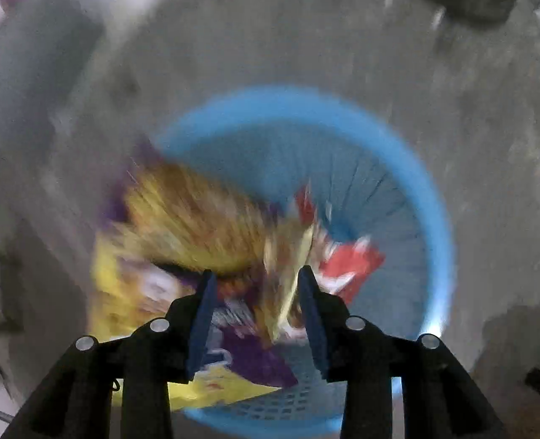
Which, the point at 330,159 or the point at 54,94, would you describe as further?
the point at 54,94

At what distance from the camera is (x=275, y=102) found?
17.5 centimetres

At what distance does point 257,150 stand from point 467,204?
300 millimetres

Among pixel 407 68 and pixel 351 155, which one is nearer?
pixel 351 155

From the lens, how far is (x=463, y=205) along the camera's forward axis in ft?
0.939

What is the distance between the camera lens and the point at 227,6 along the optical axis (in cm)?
38.2

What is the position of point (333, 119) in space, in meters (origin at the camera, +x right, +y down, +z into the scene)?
(0.043, -0.066, 0.160)

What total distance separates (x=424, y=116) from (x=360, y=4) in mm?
263

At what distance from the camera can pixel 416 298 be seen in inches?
6.52

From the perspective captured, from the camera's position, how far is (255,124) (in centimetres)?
17.8

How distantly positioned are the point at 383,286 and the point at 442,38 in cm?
44.9

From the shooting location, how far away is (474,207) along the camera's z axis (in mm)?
281

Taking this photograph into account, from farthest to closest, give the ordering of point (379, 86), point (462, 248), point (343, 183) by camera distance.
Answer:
point (379, 86), point (462, 248), point (343, 183)

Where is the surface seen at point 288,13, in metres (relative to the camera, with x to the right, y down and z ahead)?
(0.040, -0.372, 0.362)

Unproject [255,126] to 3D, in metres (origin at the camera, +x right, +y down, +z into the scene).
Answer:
(-0.010, -0.067, 0.180)

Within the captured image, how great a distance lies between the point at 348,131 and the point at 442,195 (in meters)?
0.225

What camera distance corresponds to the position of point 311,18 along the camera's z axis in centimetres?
35.5

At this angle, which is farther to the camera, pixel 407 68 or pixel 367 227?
pixel 407 68

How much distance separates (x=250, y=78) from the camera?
336mm

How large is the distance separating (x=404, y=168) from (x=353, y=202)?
0.202 ft

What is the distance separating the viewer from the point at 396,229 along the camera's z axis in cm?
18.3

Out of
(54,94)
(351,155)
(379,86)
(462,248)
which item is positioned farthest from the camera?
(54,94)

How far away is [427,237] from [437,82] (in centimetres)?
31.0
